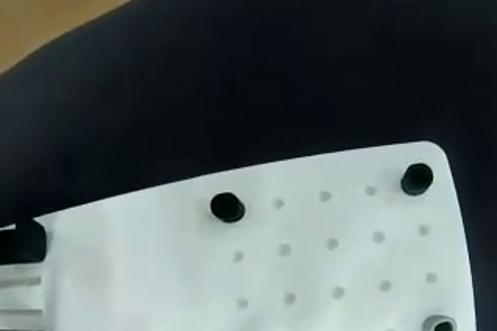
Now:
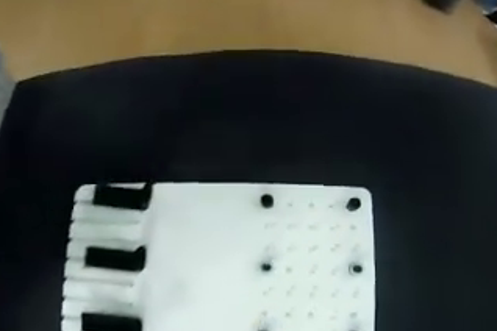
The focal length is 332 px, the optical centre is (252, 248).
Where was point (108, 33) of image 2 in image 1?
hidden
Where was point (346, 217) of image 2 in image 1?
[405, 212]
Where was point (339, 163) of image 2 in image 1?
[370, 101]
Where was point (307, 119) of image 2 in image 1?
[290, 39]
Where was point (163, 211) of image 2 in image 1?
[69, 256]
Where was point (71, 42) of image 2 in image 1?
hidden
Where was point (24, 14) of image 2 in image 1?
[13, 48]
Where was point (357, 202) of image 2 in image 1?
[423, 174]
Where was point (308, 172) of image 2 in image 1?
[310, 130]
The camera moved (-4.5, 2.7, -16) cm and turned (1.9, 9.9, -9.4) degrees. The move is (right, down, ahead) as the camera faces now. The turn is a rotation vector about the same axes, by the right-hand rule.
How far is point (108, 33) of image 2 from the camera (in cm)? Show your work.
Same point in image 1: hidden, so can't triangulate
Depth by eye ≈ 128.9 cm
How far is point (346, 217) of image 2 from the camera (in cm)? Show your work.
Same point in image 1: (405, 212)
Lens distortion: too large to triangulate
Depth by eye ≈ 29.7 cm
